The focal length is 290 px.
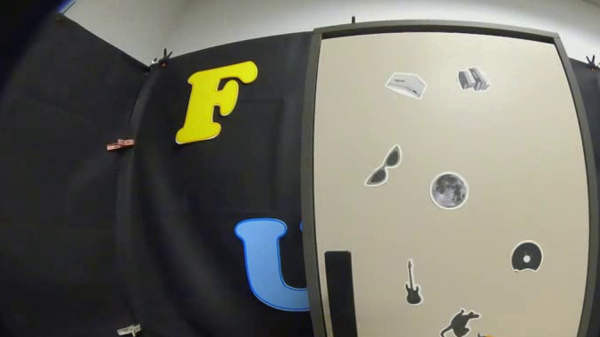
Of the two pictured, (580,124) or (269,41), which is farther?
(269,41)

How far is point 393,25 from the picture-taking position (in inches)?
14.57

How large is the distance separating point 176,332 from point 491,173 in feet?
3.861

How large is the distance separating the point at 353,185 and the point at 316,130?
0.096 metres

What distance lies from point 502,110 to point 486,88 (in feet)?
0.128

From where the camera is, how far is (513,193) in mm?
266

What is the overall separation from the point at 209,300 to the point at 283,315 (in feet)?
0.905

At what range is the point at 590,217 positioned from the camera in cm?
21.8

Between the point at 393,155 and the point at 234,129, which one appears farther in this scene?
the point at 234,129

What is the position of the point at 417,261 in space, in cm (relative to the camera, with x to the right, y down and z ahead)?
(12.9, 12.0, 29.3)

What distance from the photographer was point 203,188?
0.933 metres

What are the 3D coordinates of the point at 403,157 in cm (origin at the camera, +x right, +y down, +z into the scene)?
(11.7, -1.7, 32.3)

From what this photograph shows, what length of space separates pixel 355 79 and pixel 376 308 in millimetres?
331

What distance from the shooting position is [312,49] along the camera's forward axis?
40.9 centimetres

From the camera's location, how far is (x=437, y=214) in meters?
0.295

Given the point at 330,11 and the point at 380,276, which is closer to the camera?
the point at 380,276

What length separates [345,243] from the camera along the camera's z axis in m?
0.328

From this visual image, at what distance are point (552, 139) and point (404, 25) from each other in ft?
0.905

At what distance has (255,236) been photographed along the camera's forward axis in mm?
830

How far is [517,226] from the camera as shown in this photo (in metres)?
0.256

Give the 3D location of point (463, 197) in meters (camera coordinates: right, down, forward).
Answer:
(0.181, 0.034, 0.287)
